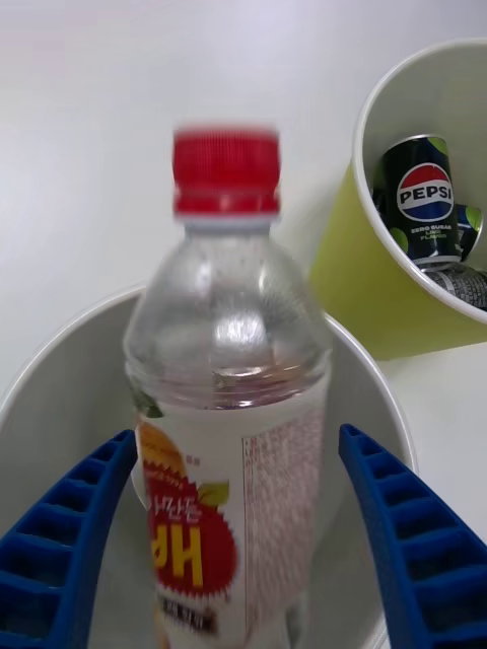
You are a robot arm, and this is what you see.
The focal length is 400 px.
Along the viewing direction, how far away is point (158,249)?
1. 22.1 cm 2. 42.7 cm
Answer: 2
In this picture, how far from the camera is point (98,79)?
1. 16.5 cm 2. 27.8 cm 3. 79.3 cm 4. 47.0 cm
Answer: 4
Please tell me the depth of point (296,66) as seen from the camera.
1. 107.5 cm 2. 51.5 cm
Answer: 2
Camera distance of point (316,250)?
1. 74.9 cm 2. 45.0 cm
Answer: 2
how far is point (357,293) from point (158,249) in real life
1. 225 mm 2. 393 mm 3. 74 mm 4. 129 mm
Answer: 1
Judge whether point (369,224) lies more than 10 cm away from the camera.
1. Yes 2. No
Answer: 1
